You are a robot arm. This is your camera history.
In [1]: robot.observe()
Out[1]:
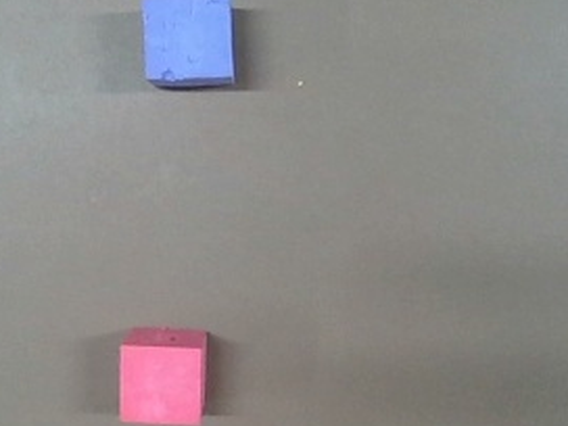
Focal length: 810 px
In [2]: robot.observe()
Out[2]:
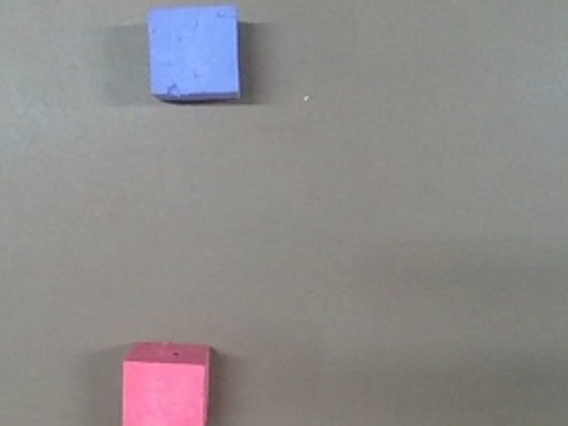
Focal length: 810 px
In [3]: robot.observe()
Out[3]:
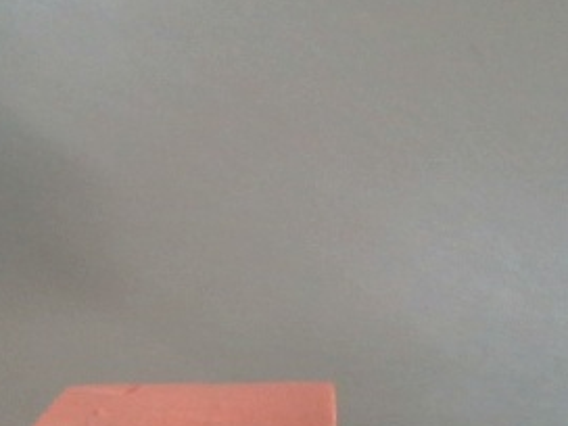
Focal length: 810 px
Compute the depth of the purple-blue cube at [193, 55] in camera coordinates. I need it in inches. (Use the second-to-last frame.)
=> approx. 22.2 inches
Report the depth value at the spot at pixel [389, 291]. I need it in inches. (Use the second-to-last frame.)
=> approx. 25.1 inches
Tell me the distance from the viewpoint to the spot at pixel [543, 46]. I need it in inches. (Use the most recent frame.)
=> approx. 15.3 inches
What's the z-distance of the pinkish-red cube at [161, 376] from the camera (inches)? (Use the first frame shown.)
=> approx. 22.9 inches
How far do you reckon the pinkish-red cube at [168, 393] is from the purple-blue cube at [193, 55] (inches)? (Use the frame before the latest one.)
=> approx. 9.5 inches
